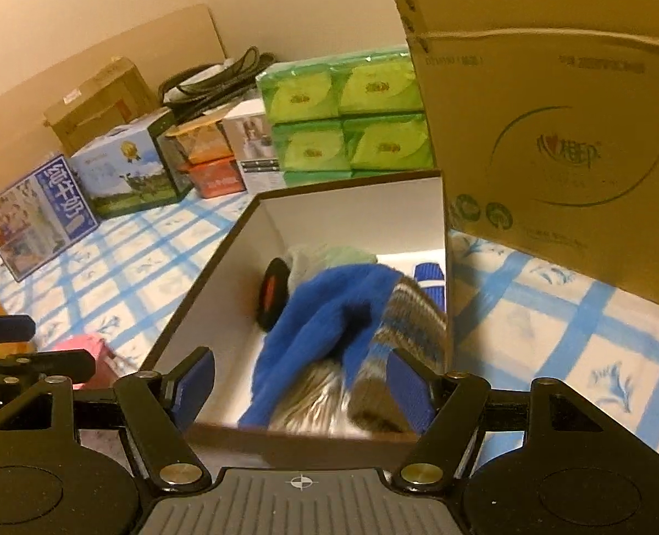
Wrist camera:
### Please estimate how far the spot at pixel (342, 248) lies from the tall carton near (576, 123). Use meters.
around 0.288 meters

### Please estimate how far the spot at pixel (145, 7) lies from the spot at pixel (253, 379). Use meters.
around 1.844 meters

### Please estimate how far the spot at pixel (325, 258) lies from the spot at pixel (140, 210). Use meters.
around 0.693 meters

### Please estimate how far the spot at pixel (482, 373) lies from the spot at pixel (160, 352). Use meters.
around 0.298 meters

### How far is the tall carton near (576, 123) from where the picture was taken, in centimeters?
around 32.3 centimeters

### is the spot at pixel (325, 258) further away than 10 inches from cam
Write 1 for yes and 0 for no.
1

